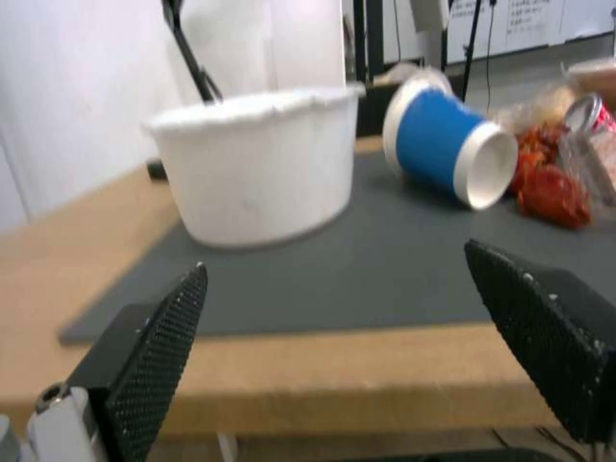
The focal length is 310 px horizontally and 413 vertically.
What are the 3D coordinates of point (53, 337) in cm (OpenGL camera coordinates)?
(-18.4, -5.5, -22.4)

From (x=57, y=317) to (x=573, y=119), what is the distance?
0.572 m

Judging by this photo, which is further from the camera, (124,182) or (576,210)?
(124,182)

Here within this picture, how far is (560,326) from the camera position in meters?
0.075

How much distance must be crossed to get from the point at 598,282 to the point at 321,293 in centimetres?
16.4

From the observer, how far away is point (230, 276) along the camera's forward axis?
245 mm

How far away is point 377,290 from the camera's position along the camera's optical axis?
20.6 centimetres

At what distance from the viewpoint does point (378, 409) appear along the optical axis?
147 millimetres

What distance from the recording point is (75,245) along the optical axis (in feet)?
1.201

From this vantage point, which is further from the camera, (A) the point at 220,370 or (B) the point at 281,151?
(B) the point at 281,151

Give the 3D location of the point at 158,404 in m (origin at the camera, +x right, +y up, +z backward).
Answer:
(-0.040, -0.034, -0.084)

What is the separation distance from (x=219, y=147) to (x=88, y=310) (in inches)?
5.34

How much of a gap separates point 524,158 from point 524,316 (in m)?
0.276

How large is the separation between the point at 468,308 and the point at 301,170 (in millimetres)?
144

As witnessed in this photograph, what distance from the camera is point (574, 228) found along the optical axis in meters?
0.233

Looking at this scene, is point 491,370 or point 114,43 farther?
point 114,43

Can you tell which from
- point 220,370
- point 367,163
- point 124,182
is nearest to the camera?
point 220,370

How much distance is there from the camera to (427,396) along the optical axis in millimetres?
143

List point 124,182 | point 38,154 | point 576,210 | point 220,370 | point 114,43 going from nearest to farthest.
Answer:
point 220,370
point 576,210
point 124,182
point 114,43
point 38,154

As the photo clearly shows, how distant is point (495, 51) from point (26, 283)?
2761 mm

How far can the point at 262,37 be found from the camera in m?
0.697

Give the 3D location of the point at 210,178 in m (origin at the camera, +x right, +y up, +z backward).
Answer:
(-0.079, 0.036, -0.254)

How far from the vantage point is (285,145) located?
24.3cm
